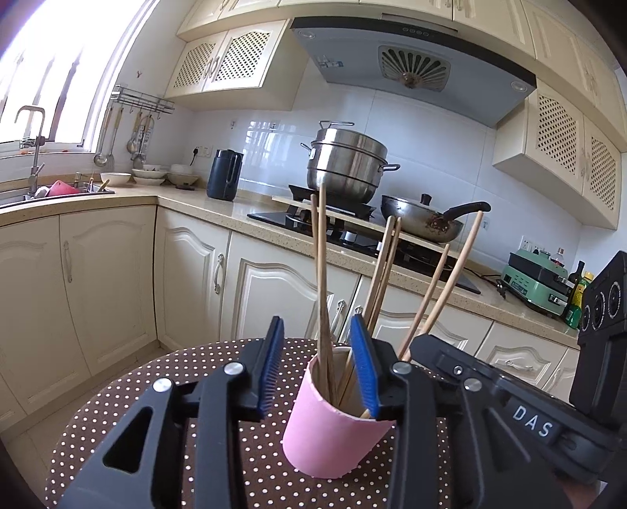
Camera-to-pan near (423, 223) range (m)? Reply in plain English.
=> Approximately 0.660 metres.
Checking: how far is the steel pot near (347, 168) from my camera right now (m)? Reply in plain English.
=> About 0.738 metres.
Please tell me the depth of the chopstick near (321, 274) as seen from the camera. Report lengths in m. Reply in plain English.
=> Approximately 0.176 metres.
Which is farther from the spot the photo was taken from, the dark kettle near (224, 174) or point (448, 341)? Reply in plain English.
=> My answer is the dark kettle near (224, 174).
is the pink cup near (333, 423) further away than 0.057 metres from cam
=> yes
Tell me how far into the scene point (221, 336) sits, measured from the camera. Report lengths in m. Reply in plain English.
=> Approximately 0.797 metres.
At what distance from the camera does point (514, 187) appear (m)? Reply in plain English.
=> Estimated at 0.827 metres.
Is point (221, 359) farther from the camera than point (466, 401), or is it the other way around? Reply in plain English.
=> Point (221, 359) is more distant.
